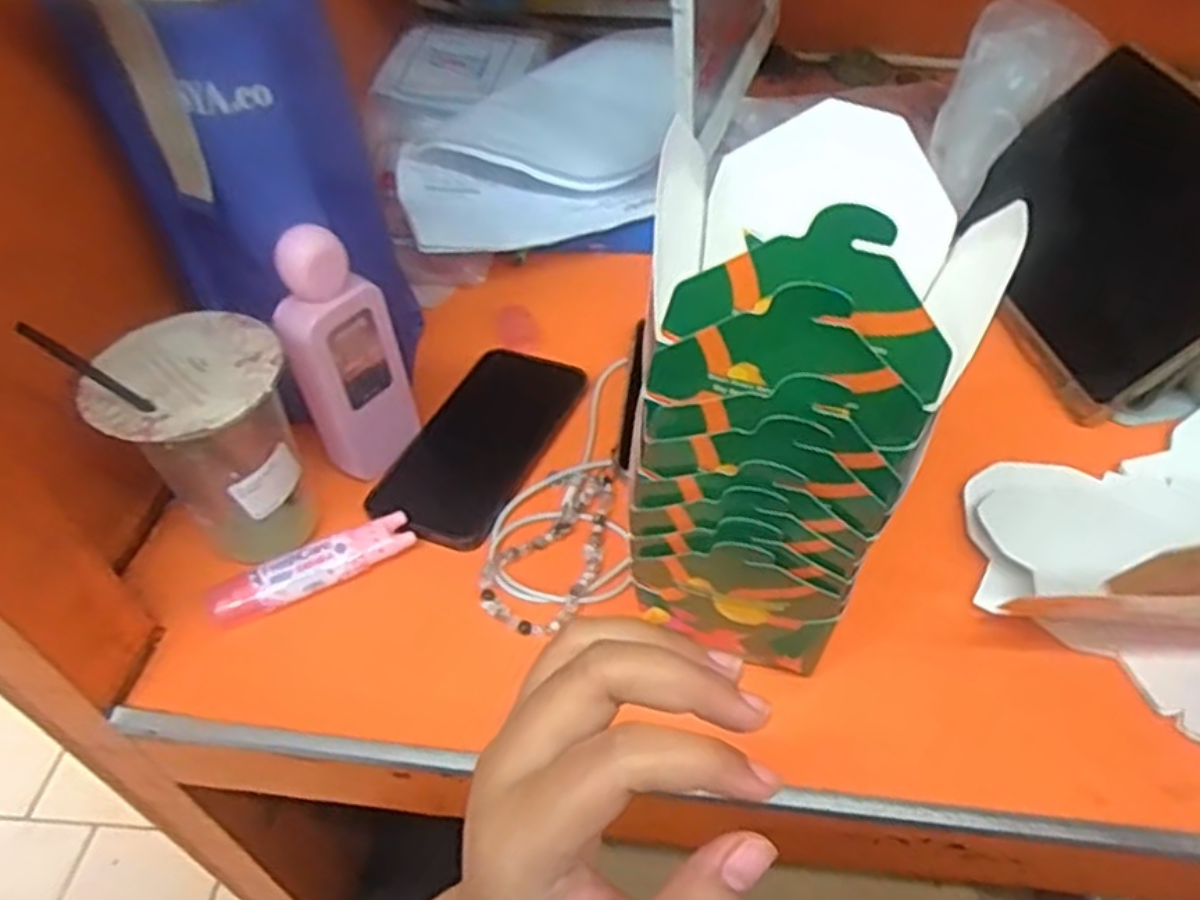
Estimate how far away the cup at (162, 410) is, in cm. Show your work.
Opposite edges: (19, 325), (266, 562)
Physical size ≈ 18.3 cm
Size in pixels = √((266 - 19)² + (562 - 325)²) = 342 px
Focal length ≈ 910 px
Depth = focal length · physical size / size in pixels = 910 · 18.3 / 342 = 48.7 cm
